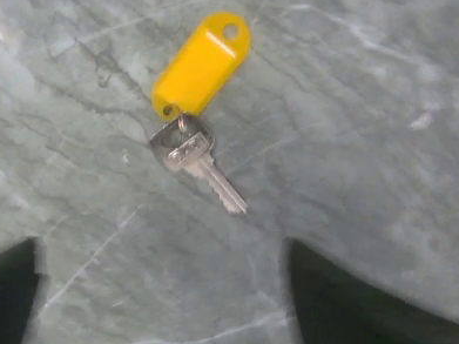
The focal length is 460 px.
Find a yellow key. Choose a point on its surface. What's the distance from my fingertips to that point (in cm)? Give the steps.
Where the fingertips would meet: pixel (161, 250), depth ~ 14.9 cm
Yellow key: pixel (217, 47), depth ~ 17.7 cm
Forward = object depth - fingertip depth = 17.7 - 14.9 = 2.8 cm
Right of the fingertips ~ 2.1 cm
Down from the fingertips ~ -7.4 cm
Straight-line distance = sqrt(forward**2 + right**2 + down**2) = sqrt(2.8**2 + 2.1**2 + (-7.4)**2) = 8.2 cm
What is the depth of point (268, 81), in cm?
18.6
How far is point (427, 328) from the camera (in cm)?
7.8
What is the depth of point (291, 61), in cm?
18.3
